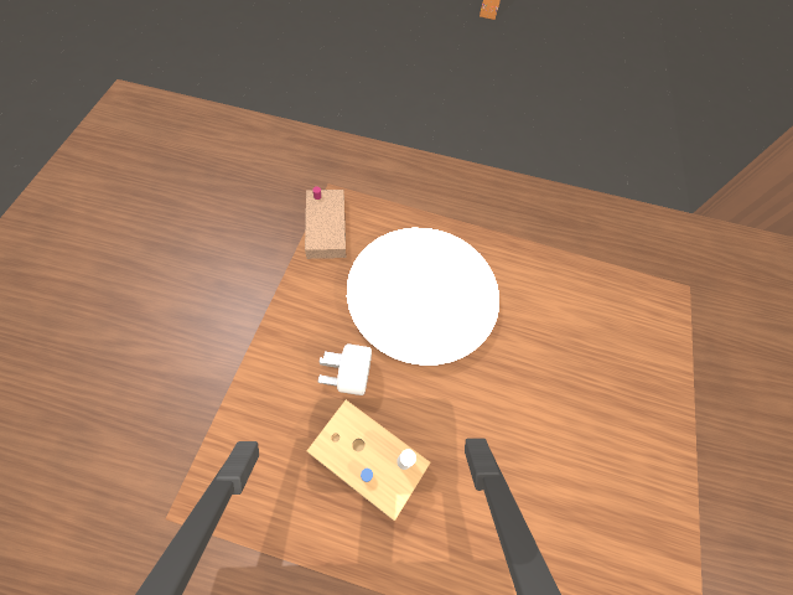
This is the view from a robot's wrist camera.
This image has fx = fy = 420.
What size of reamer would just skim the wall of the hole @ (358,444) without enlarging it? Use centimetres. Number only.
1.0
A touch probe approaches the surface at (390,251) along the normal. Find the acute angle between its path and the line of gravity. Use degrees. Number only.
19
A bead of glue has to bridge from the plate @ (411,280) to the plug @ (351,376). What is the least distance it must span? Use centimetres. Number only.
0.6
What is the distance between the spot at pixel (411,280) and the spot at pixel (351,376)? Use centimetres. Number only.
12.9
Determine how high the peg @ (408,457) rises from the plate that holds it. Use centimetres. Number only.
3.1
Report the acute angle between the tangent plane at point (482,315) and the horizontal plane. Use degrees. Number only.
17
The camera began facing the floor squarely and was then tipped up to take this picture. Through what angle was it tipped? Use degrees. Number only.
27
